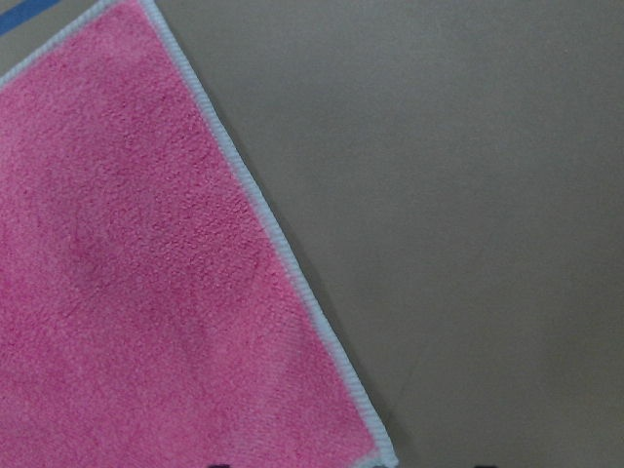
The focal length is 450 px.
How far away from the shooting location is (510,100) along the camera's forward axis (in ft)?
0.58

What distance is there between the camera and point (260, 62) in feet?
0.64

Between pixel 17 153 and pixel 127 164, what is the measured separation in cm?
6.1

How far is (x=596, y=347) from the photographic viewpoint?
0.17m

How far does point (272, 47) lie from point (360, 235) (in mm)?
90

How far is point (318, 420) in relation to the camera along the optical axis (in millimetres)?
186

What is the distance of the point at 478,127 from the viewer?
0.18 metres

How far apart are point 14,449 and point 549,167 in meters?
0.27

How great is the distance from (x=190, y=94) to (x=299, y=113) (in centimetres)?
5.1

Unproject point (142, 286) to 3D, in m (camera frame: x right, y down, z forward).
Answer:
(-0.077, 0.024, 0.203)

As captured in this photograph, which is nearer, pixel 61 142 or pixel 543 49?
pixel 543 49

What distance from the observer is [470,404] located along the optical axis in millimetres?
176

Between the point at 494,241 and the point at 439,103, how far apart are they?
0.06m

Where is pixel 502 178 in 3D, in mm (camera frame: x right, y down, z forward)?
(74, -21, 176)

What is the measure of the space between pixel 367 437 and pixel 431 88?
0.14 metres

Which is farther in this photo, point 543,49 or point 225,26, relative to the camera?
point 225,26

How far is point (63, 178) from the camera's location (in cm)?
21.3

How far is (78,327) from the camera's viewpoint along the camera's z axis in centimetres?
21.0

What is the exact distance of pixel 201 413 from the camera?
0.20 meters

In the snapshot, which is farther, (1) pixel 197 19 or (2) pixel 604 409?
(1) pixel 197 19

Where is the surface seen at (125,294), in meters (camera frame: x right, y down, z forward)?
(-0.085, 0.029, 0.205)
